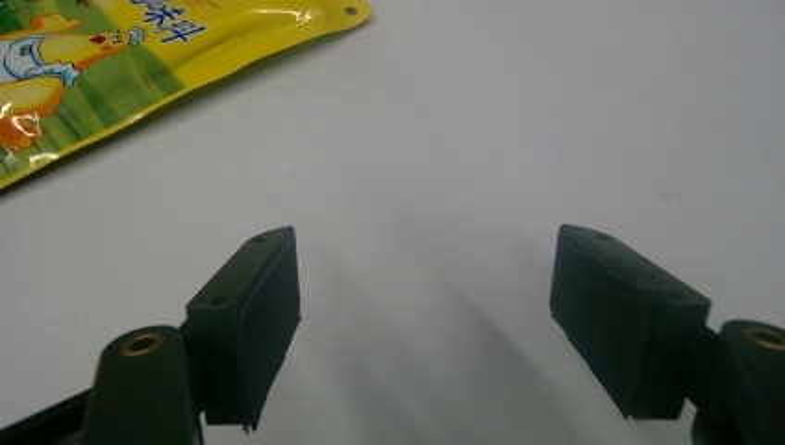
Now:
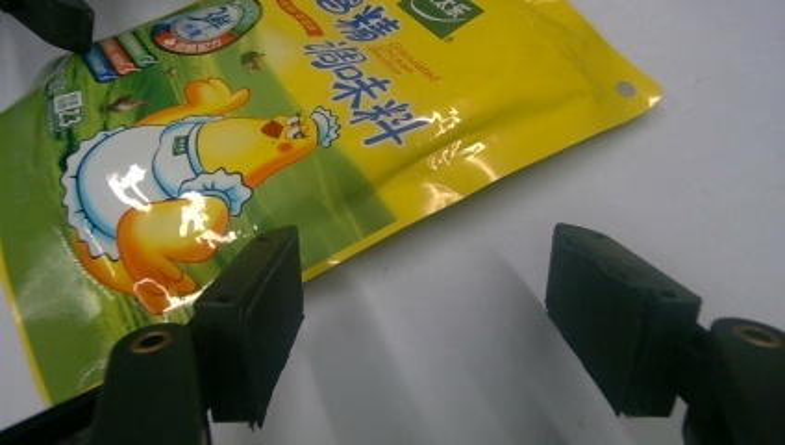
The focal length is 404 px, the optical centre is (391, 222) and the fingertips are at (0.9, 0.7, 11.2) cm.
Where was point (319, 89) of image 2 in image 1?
[134, 16]
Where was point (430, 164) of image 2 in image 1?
[210, 55]
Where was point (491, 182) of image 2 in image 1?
[251, 62]
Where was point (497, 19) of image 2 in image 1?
out of view
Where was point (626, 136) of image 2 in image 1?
[347, 38]
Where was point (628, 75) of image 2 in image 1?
[354, 2]
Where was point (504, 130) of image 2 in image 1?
[261, 33]
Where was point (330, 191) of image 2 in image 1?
[138, 71]
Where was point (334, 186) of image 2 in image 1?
[140, 68]
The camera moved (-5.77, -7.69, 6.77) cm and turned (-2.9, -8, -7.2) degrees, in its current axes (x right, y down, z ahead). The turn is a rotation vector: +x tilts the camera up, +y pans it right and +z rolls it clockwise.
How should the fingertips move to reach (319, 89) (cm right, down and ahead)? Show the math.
Match in image 1: (134, 16)
Lens distortion: small
Corrected for the turn = (134, 16) rotated by (2.9, 8, 7.2) degrees = (228, -21)
Disparity in y = -21 - 89 = -110 px
Pixels from centre = -21 - 222 = -243 px
Depth = (focal length * move down - pixels from centre * move ahead) / disparity = (404 * (-7.69) - (-243) * 6.77) / (-110) = (-3106.76 - (-1645.11)) / (-110) = -1461.65 / (-110) = 13.3 cm
Right of the camera = (x - centre x) * depth / focal length = (319 - 391) * 13.3 / 404 = -2.4 cm
Down from the camera = (y - centre y) * depth / focal length = (89 - 222) * 13.3 / 404 = -4.4 cm
Offset = (right, down, depth) - fingertips = (-2.4, -4.4, 13.3) - (0.9, 0.7, 11.2) = (-3.3, -5.1, 2.1) cm
Between the fingers? no
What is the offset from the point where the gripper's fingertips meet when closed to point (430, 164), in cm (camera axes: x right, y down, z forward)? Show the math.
Match in image 1: (210, 55)
Lens distortion: small
Corrected for the turn = (210, 55) rotated by (2.9, 8, 7.2) degrees = (293, 22)
Disparity in y = 22 - 164 = -142 px
Pixels from centre = 22 - 222 = -200 px
Depth = (focal length * move down - pixels from centre * move ahead) / disparity = (404 * (-7.69) - (-200) * 6.77) / (-142) = (-3106.76 - (-1354)) / (-142) = -1752.76 / (-142) = 12.3 cm
Right of the camera = (x - centre x) * depth / focal length = (430 - 391) * 12.3 / 404 = 1.2 cm
Down from the camera = (y - centre y) * depth / focal length = (164 - 222) * 12.3 / 404 = -1.8 cm
Offset = (right, down, depth) - fingertips = (1.2, -1.8, 12.3) - (0.9, 0.7, 11.2) = (0.3, -2.5, 1.1) cm
Between the fingers? no
